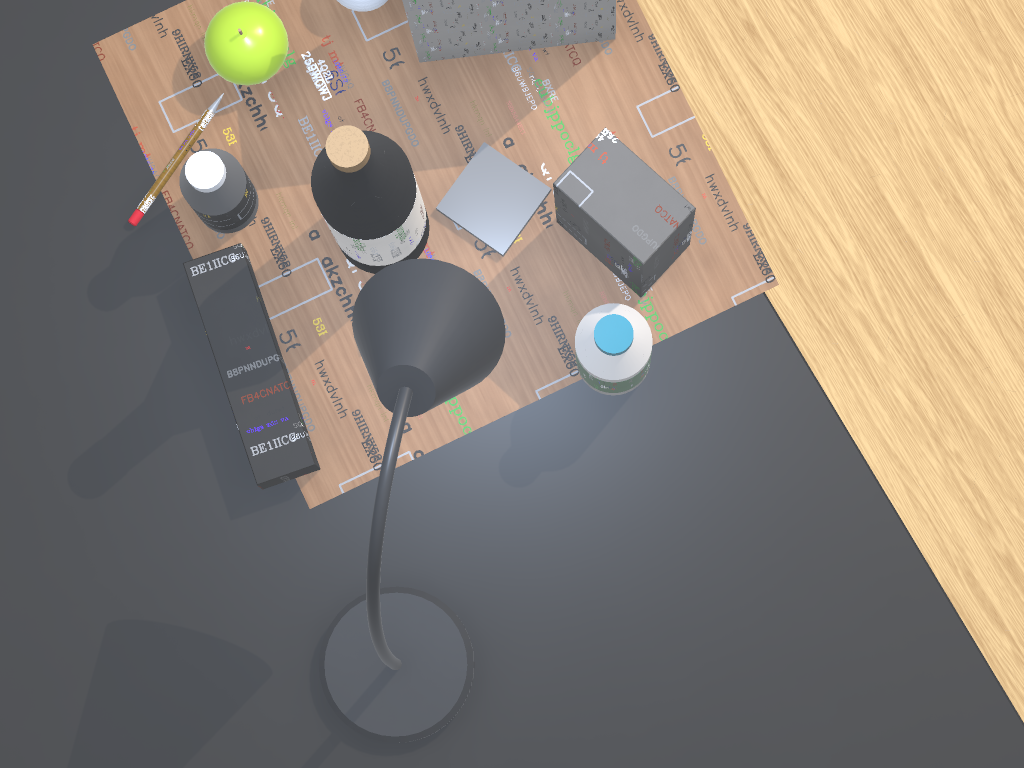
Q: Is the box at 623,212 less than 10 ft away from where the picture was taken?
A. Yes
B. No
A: A. Yes
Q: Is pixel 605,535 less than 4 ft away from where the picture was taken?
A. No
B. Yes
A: A. No
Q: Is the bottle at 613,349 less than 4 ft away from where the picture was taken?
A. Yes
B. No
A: B. No
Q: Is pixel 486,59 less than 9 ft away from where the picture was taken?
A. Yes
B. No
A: A. Yes
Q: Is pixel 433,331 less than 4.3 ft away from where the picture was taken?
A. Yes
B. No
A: B. No
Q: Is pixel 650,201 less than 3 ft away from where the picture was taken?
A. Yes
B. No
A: B. No
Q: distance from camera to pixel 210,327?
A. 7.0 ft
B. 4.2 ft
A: A. 7.0 ft
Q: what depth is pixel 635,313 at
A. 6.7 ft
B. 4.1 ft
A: A. 6.7 ft
